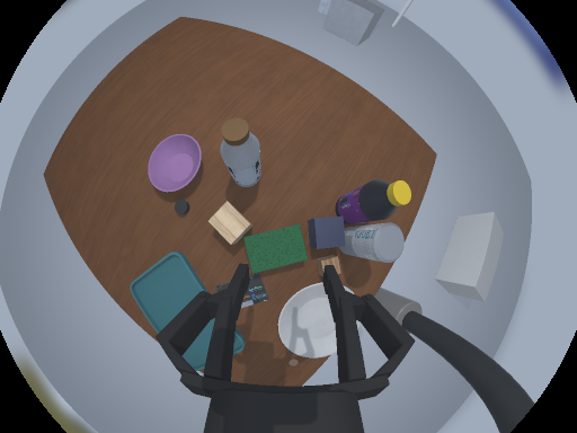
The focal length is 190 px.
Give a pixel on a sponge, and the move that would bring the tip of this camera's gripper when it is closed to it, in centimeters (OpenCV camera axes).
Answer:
(275,248), offset (-1.9, 0.7, 15.8)

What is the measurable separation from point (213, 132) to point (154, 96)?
0.736ft

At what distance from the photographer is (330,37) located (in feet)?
4.214

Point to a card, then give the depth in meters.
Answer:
[254,292], 0.324 meters

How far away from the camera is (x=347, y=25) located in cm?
112.5

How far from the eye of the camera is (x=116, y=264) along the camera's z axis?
29.0 cm

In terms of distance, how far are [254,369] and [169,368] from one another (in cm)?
120.2

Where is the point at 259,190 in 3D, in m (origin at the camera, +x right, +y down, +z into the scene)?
(-0.052, -0.048, 0.344)

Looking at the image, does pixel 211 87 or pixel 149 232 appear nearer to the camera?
pixel 149 232

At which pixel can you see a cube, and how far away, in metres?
(326, 232), 0.301 metres

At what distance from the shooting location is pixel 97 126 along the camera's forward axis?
304 mm

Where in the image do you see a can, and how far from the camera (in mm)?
(374, 241), 223 mm

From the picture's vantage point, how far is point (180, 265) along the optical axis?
0.309 m

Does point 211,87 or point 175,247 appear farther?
point 211,87

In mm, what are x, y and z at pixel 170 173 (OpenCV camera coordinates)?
(-230, -85, 321)

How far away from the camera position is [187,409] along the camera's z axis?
0.822 metres

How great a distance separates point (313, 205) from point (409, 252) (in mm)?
1159

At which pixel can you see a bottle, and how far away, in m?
(241, 152), 0.214 m

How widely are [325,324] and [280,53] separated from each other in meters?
0.651

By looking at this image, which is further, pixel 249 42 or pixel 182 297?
pixel 249 42

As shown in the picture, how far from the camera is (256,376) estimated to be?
1.002 feet

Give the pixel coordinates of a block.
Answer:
[230, 223]

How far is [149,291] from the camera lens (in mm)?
294
